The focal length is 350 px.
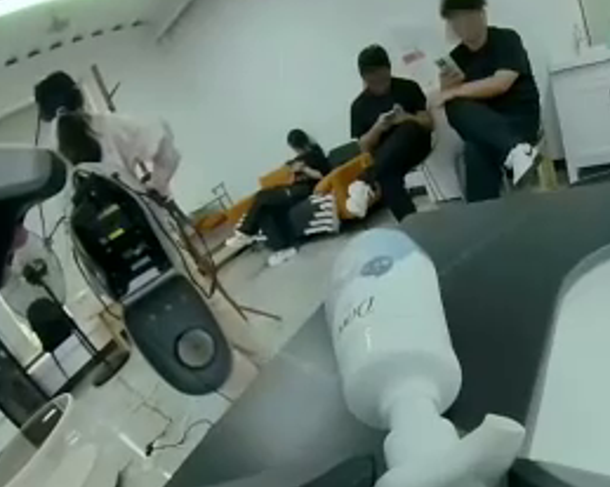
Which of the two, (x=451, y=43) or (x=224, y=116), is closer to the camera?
(x=451, y=43)

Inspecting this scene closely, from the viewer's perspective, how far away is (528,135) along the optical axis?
1.532 meters

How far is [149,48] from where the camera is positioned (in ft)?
12.861

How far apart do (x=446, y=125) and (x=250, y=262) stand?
2.150 m

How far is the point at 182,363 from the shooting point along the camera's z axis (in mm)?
1268

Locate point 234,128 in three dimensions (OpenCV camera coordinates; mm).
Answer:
(-770, -1201, 3921)

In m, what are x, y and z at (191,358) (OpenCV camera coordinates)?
(-0.412, 0.393, 1.283)

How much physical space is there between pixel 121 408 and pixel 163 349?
4.488ft

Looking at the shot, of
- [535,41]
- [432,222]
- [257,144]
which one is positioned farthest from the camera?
[257,144]

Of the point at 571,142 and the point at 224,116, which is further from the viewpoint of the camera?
the point at 224,116

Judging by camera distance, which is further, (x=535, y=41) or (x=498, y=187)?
(x=535, y=41)

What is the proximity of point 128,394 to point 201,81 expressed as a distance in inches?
121.44

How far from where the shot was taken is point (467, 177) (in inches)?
61.46

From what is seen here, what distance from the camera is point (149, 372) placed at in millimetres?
2455

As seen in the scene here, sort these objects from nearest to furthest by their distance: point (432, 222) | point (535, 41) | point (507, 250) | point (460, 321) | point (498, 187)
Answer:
point (460, 321)
point (507, 250)
point (432, 222)
point (498, 187)
point (535, 41)

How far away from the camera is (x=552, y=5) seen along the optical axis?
165.2 cm

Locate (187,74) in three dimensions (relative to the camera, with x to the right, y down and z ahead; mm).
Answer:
(-1359, -1831, 3987)

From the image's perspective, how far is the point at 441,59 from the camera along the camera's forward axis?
1436 mm

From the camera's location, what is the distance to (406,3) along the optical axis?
224.8 cm

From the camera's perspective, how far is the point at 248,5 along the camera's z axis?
307.6 centimetres

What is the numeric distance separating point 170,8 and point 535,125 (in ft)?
12.216

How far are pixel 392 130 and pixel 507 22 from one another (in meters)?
1.087

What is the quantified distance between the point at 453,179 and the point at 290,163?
158.6 cm
